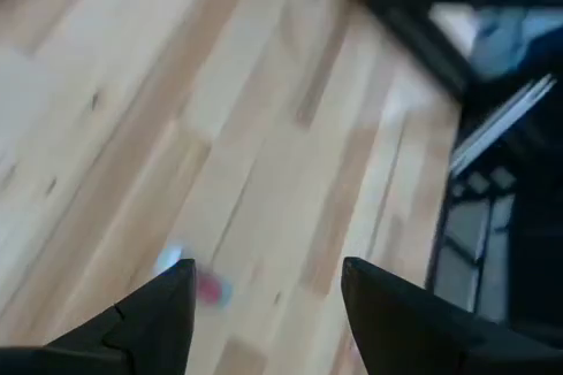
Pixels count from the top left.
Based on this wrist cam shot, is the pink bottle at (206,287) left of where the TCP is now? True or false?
true
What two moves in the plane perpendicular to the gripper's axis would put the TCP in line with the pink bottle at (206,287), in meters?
0.034 to the left and 0.109 down
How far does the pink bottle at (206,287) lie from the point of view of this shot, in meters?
0.307
